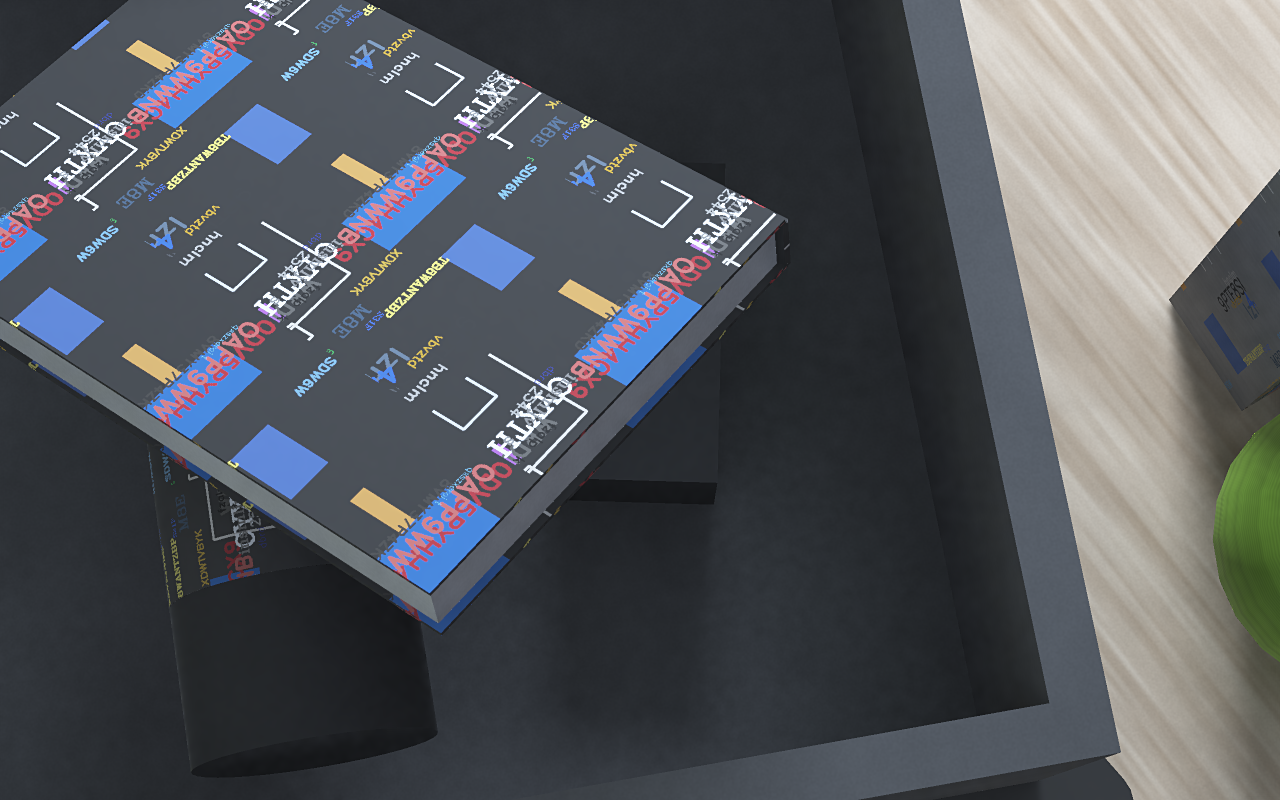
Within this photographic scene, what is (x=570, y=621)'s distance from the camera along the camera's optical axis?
0.689m

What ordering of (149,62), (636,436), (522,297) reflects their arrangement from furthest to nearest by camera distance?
(636,436) → (149,62) → (522,297)

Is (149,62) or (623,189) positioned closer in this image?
(623,189)

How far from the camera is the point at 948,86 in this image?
0.597 meters

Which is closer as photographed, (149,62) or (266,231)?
(266,231)

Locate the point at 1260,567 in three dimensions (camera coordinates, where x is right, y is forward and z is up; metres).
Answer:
(0.157, 0.639, -0.042)

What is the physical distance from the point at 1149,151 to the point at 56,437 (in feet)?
1.043

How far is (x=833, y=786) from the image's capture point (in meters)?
0.564

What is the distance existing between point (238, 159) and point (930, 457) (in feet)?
0.696

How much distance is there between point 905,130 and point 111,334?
20.5 centimetres

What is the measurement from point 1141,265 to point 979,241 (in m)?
0.138

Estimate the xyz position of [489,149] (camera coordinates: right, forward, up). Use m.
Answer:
(-0.035, 0.579, 0.057)

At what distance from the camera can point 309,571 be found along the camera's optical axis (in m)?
0.593

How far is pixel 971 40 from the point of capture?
0.726 metres

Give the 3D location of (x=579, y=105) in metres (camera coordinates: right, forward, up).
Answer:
(-0.017, 0.718, 0.084)

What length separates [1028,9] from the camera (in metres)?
0.727

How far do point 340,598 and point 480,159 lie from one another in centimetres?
10.9

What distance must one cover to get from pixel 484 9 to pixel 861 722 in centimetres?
22.9

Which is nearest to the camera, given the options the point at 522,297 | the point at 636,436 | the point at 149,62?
the point at 522,297

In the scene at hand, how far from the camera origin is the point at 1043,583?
1.880 ft

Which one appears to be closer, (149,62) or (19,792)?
(149,62)

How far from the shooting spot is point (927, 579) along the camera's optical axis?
2.266 ft

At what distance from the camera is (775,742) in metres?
0.682
